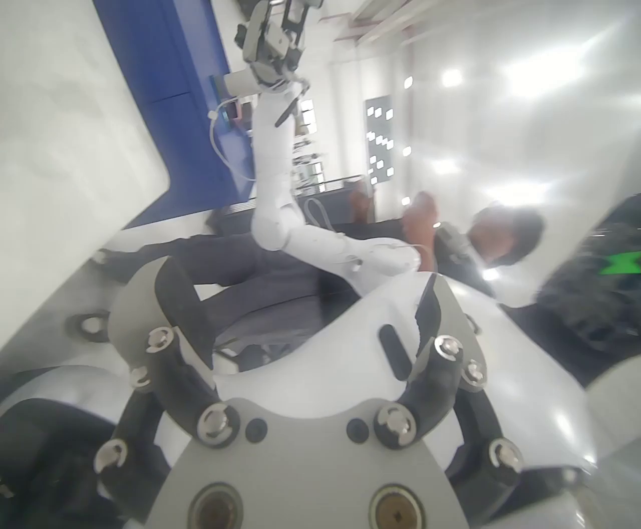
### Tell me by how much point (222, 224) is farther from the camera than point (274, 172).
1.836 m

### Tell me by how much point (472, 174) is farther from the camera than point (215, 62).
3.968 m

### Tell me by how much point (173, 37) is farther from the camera than point (384, 366).
0.262 m

### If I'm looking through this camera, how far away is point (497, 161)?
4.213 m

### I need the actual distance from point (274, 172) to point (384, 366), not the on-screen one.
0.434 m

### dist point (497, 161) to point (215, 62)?
5.230 m

